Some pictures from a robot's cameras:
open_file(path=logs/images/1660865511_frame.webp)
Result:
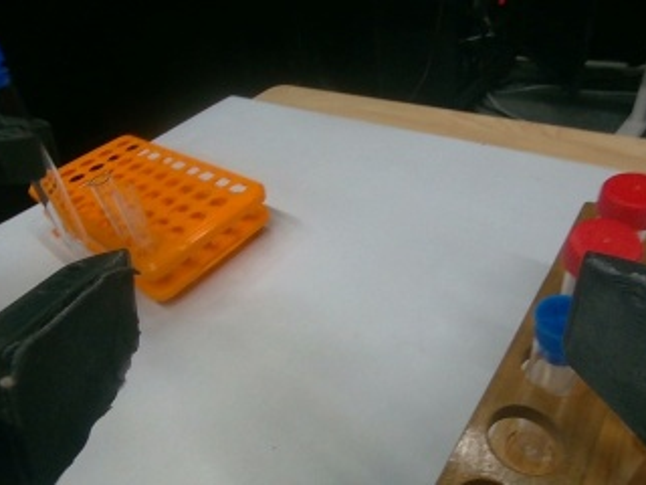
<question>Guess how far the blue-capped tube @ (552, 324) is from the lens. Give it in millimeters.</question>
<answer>134</answer>
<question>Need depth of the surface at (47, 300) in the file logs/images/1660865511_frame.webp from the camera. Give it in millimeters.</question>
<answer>66</answer>
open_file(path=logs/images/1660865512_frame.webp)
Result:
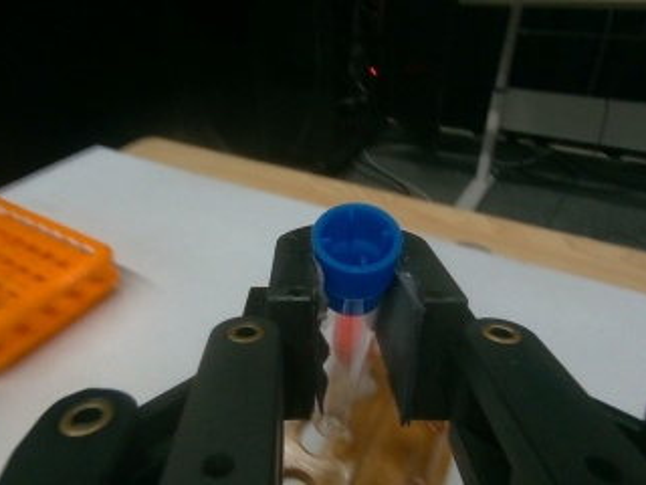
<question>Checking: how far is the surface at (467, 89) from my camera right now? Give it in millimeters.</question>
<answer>2028</answer>
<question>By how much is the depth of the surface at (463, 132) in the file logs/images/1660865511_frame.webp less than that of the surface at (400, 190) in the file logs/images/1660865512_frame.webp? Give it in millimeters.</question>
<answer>1294</answer>
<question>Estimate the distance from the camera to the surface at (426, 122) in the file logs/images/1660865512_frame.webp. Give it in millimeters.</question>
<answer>1737</answer>
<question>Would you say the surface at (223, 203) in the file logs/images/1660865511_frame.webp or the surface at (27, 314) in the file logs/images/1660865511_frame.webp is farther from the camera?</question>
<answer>surface at (223, 203) in the file logs/images/1660865511_frame.webp</answer>
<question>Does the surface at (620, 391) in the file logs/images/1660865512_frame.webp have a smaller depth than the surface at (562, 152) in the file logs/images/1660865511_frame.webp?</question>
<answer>Yes</answer>
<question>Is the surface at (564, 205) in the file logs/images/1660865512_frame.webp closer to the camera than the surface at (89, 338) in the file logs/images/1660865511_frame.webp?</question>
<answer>No</answer>
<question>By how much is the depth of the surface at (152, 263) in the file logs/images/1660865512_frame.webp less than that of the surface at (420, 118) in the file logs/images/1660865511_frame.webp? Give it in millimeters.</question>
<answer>132</answer>
